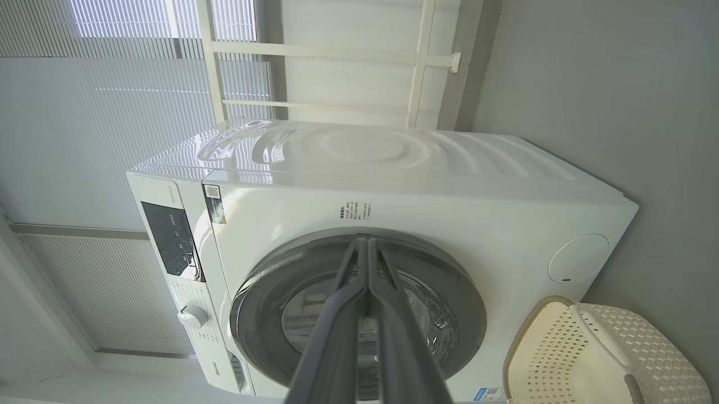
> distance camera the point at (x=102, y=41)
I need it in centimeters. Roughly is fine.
approx. 107 cm
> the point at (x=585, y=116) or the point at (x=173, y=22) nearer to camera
the point at (x=585, y=116)
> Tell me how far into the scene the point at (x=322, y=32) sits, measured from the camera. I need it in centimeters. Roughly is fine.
approx. 100 cm
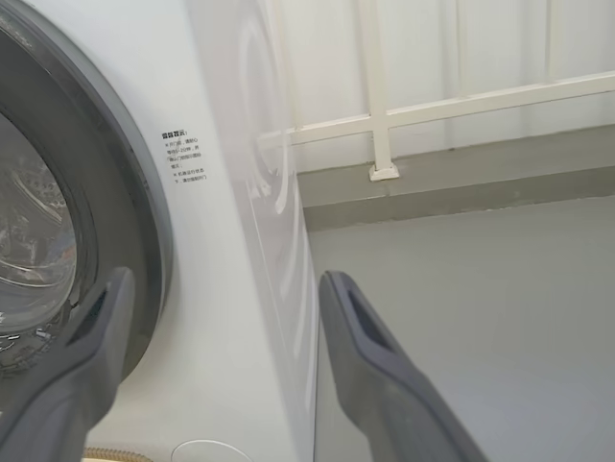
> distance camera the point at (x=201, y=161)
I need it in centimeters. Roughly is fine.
approx. 37 cm
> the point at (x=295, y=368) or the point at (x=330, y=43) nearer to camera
the point at (x=295, y=368)
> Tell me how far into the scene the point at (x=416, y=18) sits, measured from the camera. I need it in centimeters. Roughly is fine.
approx. 109 cm
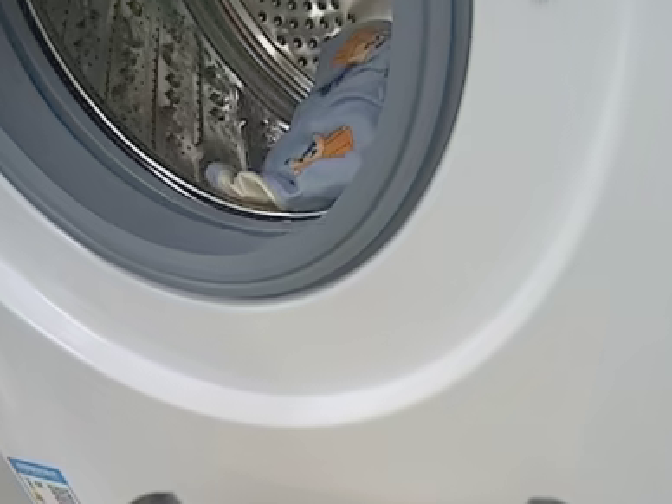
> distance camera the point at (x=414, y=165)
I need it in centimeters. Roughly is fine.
approx. 37 cm
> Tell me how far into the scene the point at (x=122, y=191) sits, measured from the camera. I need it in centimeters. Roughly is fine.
approx. 51 cm
